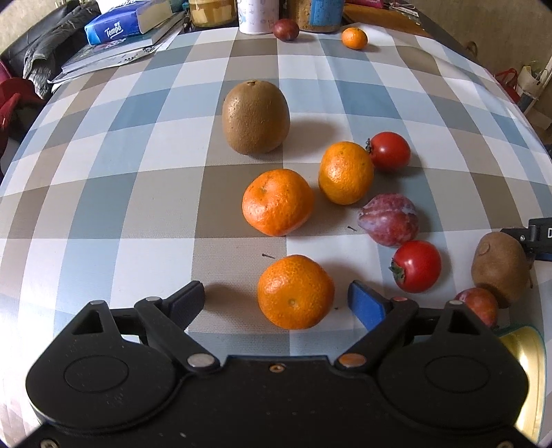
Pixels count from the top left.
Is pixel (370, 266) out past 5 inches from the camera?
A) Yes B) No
A) Yes
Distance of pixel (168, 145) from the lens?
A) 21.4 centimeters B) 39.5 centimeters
A) 21.4 centimeters
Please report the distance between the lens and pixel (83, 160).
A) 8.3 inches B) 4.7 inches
A) 8.3 inches
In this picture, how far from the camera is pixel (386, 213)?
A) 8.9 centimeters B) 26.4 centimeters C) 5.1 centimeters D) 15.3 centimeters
D) 15.3 centimeters
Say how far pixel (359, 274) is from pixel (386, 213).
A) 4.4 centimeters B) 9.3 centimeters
A) 4.4 centimeters
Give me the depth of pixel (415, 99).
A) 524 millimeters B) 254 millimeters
B) 254 millimeters
